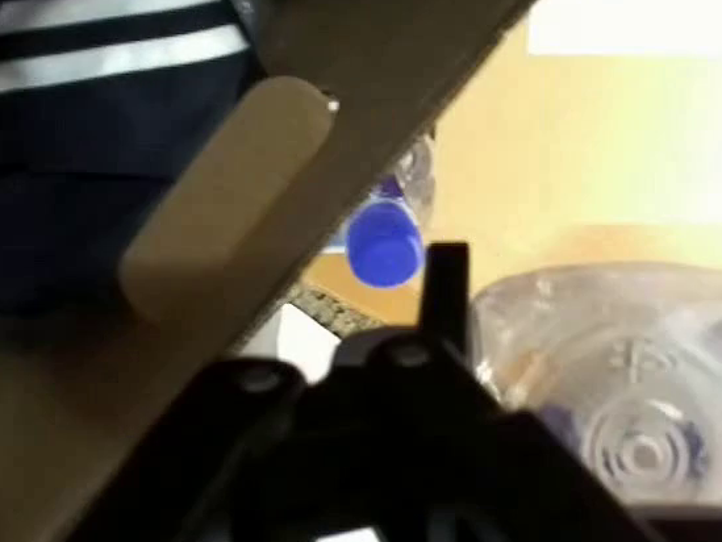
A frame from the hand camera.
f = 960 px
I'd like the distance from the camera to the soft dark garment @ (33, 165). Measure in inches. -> 14.0 in.
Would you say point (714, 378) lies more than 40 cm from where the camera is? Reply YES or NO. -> NO.
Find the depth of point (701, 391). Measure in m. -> 0.145 m.
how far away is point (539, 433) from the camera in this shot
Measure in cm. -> 10.0 cm.
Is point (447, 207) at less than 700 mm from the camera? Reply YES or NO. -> YES.
